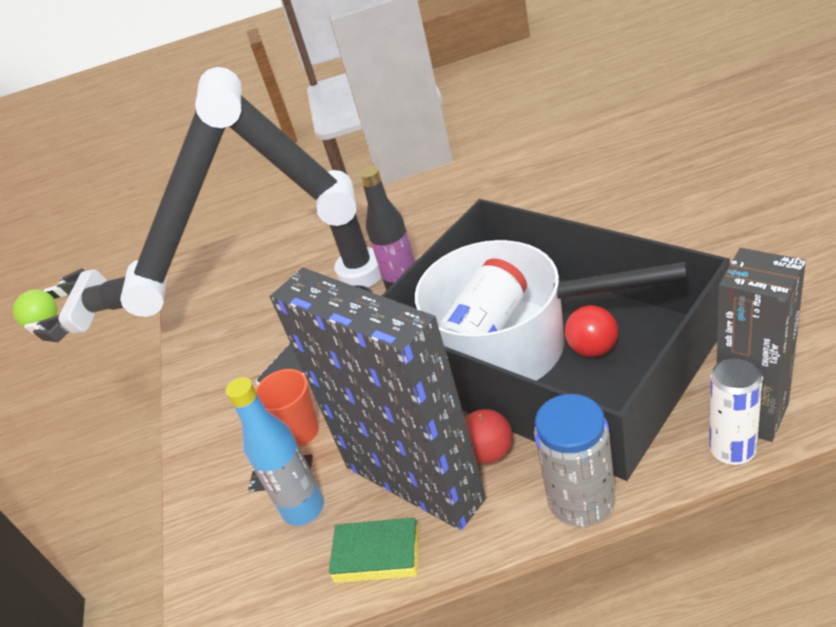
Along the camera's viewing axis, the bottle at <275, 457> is 37.5 inches out.
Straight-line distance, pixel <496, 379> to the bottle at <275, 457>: 11.3 inches.
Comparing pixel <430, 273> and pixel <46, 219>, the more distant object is pixel <46, 219>.
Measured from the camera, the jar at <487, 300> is 43.4 inches away.
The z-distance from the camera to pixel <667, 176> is 55.9 inches.
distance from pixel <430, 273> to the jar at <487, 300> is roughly 4.6 inches
